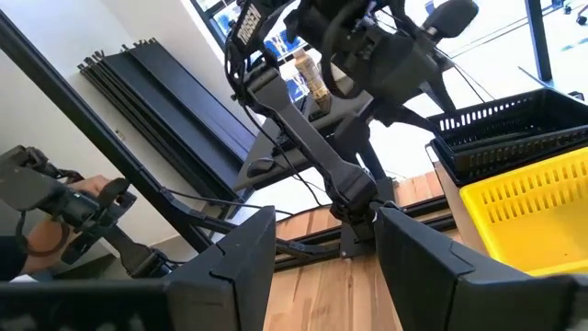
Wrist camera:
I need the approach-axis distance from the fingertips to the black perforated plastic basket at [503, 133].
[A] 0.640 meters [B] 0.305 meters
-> B
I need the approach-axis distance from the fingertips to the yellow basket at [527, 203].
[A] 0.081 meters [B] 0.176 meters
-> B
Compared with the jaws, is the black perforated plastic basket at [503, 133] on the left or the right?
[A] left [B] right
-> B
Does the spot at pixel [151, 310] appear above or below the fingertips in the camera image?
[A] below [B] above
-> A
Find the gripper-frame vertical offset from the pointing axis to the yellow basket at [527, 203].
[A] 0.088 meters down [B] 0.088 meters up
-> A
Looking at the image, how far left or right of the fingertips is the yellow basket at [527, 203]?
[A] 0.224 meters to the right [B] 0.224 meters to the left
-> A
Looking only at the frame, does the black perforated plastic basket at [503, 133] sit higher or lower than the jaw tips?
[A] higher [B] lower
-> A
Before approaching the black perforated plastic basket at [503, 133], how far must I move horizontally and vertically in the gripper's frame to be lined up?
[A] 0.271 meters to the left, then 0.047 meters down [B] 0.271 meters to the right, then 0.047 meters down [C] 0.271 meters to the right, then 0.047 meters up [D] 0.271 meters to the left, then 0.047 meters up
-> B
